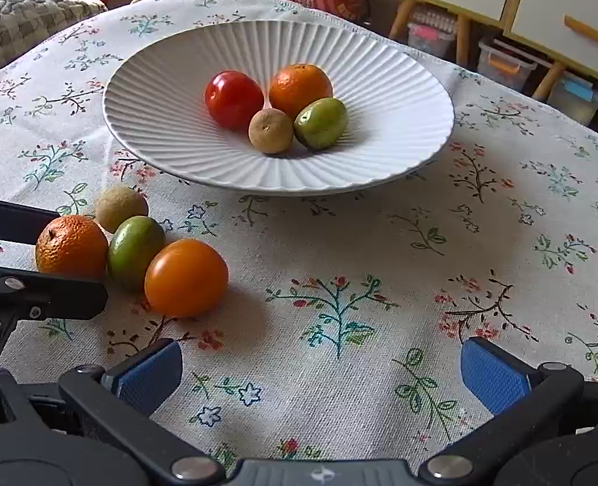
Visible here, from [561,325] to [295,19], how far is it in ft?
1.199

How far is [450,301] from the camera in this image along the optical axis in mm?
196

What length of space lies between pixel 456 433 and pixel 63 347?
0.168 m

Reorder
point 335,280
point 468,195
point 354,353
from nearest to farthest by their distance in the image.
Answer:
1. point 354,353
2. point 335,280
3. point 468,195

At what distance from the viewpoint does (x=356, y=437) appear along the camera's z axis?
0.149 m

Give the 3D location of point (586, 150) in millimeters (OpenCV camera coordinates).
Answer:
(257, -83, 320)

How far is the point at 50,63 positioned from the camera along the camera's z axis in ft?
1.071

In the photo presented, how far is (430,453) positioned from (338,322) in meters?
0.068

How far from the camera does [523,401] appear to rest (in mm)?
70

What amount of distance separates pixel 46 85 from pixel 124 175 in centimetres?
16.0

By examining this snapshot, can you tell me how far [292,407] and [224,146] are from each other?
0.152 m

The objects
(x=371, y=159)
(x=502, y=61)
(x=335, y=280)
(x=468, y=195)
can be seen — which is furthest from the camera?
(x=502, y=61)

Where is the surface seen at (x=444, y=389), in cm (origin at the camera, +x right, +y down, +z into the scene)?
(6.0, 6.2, 16.7)

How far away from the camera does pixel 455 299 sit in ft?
0.647

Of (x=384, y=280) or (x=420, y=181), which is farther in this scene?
(x=420, y=181)

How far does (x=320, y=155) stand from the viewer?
24.4 centimetres

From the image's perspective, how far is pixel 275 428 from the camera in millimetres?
150

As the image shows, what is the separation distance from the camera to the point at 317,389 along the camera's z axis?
16.2cm

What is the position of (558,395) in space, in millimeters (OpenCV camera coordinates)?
(50, 30, 70)

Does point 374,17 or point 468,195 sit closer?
point 468,195

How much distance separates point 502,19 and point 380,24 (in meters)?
0.438

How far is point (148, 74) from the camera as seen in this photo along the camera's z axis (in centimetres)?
25.6

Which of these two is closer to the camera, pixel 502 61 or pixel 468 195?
pixel 468 195
